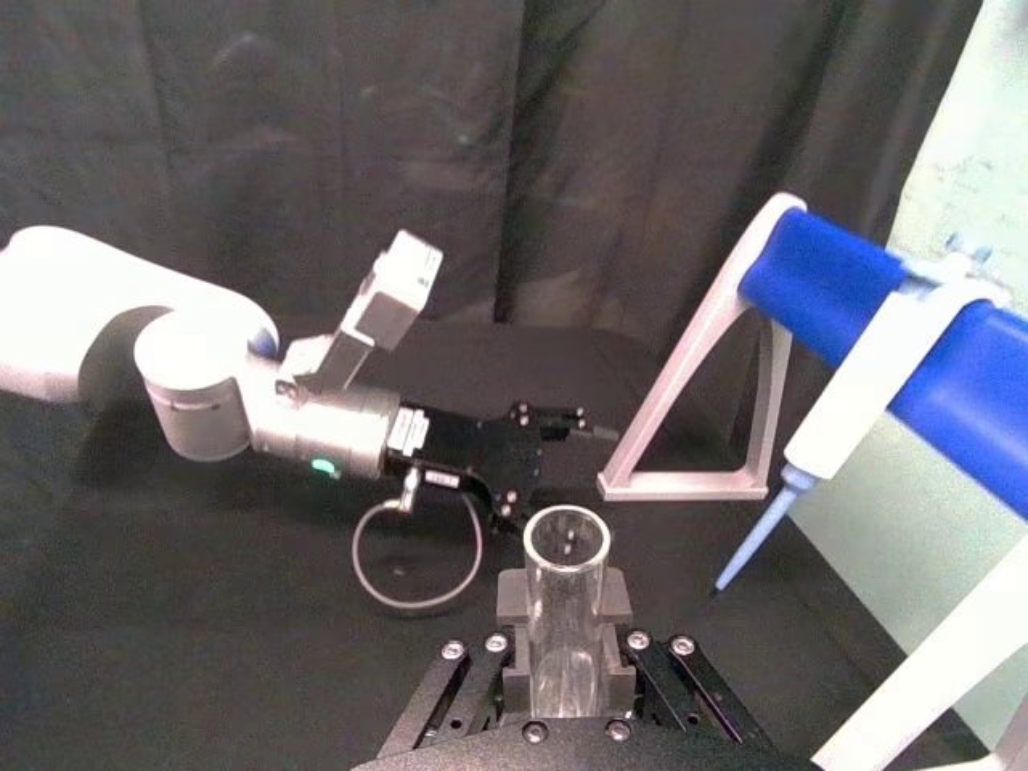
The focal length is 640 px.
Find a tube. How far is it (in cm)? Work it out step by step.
Pixel: (566, 537)
Edge pixels: (529, 611), (599, 611)
Size in pixels = 599 - 529 = 70 px
Actual size: about 1.5 cm
Distance from the camera = focal length * actual size / size in pixels = 640 * 1.5 / 70 = 13.7 cm
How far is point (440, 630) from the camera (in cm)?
41.8
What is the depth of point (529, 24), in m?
0.683
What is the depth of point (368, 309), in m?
0.293
